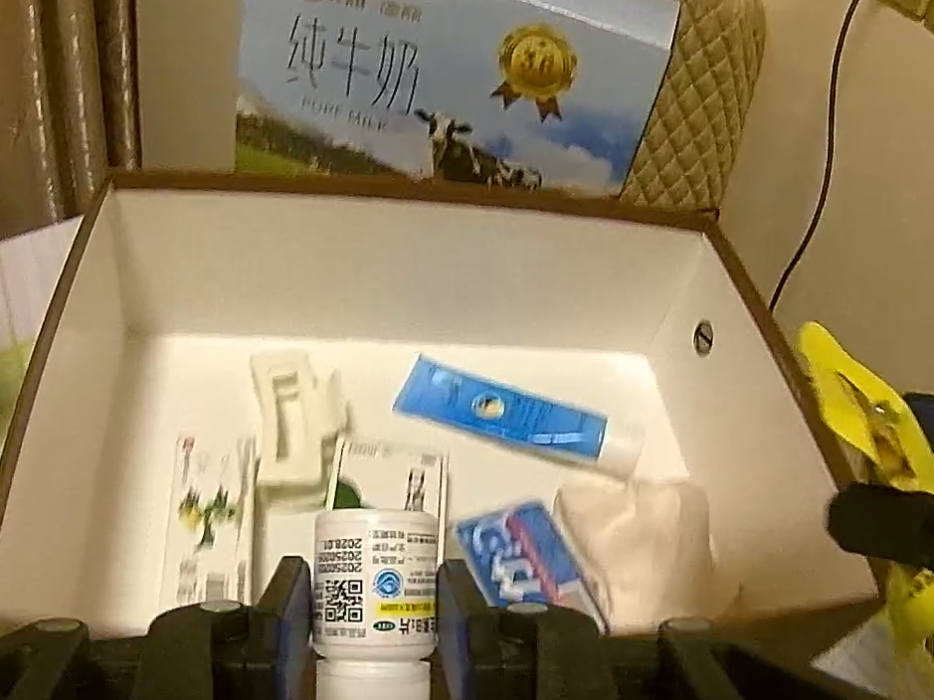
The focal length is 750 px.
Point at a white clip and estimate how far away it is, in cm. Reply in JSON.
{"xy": [303, 412], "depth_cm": 37.8}
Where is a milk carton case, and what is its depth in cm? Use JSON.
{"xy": [397, 48], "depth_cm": 41.6}
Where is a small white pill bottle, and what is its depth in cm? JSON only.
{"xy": [375, 560], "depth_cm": 14.6}
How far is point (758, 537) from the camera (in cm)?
34.0
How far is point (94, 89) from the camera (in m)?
1.134
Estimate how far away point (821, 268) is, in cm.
77.5
